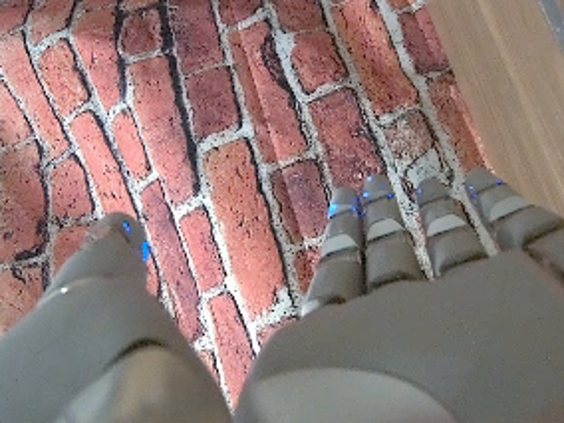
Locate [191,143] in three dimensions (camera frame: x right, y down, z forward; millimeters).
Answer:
(-105, -75, 532)

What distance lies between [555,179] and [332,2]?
1.228 ft

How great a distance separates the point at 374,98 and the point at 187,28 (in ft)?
0.881

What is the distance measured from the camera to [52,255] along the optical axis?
2.023 ft

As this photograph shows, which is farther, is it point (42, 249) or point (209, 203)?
point (42, 249)

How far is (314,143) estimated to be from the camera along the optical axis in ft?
1.653

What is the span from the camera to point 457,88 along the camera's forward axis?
493mm

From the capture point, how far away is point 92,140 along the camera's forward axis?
24.75 inches

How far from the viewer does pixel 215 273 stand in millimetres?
511

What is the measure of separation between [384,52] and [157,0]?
342mm

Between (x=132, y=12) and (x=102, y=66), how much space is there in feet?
0.308

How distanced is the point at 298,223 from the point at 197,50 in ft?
0.836

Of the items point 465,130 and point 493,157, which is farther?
point 465,130

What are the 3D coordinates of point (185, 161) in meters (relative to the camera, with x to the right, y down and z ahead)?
(-0.111, -0.055, 0.530)

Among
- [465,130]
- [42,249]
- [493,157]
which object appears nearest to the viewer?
[493,157]

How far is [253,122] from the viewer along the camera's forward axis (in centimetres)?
52.4

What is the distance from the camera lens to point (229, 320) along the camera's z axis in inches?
19.95

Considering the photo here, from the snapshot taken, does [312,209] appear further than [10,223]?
No

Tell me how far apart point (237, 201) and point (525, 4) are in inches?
13.13

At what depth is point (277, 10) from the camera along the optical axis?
571mm

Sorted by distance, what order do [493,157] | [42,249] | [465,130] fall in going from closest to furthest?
1. [493,157]
2. [465,130]
3. [42,249]

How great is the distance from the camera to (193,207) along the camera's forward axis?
1.713 ft

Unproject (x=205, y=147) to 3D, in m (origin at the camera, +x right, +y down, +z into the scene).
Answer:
(-0.088, -0.071, 0.529)
